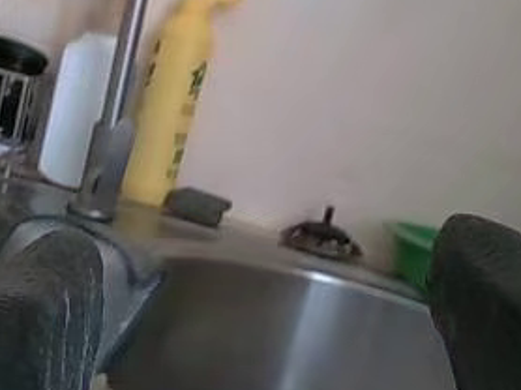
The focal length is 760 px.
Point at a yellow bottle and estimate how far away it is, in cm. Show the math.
Position in the image: (184, 47)
Edge pixels: (145, 85), (195, 102)
Apparent span = √((195 − 145)² + (102 − 85)²) = 53 px
Physical span ≈ 4.6 cm
Distance = focal length × physical span ÷ apparent span = 760 × 4.6 ÷ 53 = 66.0 cm
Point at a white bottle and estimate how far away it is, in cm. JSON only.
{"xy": [79, 94], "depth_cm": 64.2}
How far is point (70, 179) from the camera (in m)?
0.65
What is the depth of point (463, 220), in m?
0.10
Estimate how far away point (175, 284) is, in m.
0.57
